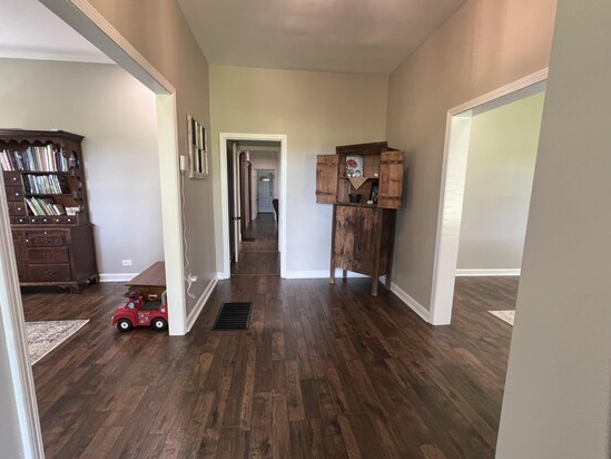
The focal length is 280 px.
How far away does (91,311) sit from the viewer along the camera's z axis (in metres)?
3.00

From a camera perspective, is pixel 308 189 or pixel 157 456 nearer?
pixel 157 456

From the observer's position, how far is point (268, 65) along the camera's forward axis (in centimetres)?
374

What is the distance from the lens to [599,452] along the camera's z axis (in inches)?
22.6

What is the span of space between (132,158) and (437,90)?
3.74 m

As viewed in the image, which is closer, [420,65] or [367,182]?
[420,65]

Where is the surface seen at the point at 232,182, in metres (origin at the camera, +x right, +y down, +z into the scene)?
(-1.18, -0.75, 4.48)

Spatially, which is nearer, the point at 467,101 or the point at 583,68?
the point at 583,68

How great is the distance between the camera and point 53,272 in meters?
3.36

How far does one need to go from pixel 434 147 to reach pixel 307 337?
228cm

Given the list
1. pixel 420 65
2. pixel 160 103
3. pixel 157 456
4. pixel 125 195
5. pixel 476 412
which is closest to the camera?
pixel 157 456

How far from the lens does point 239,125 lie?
154 inches

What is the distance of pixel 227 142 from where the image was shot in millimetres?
4176

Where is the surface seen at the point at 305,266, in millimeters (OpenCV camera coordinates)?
(-7, 573, 4340)

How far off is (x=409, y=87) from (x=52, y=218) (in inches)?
182

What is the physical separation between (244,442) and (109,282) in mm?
3355

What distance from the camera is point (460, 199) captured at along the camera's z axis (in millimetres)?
2782

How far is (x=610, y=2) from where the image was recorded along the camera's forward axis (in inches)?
23.1

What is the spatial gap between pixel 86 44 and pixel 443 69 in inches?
152

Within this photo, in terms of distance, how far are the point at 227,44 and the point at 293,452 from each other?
12.3 ft

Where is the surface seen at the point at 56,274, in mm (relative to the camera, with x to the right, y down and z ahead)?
(-3024, 546, 3360)

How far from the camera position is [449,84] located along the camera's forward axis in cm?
269

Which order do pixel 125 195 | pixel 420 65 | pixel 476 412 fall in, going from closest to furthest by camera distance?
pixel 476 412, pixel 420 65, pixel 125 195
